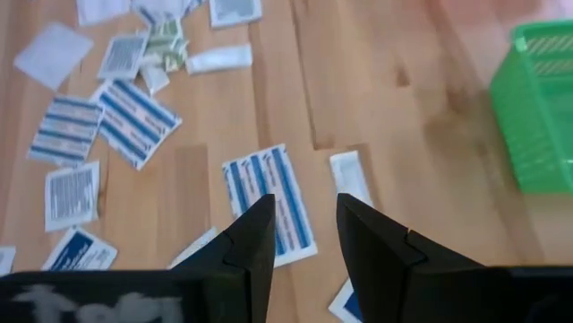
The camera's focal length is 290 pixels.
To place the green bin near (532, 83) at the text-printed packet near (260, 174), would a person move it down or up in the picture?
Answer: down
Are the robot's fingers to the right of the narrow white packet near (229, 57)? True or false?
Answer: true
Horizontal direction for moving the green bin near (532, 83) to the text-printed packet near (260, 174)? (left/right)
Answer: left
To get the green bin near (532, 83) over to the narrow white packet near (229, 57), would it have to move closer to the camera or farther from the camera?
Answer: farther
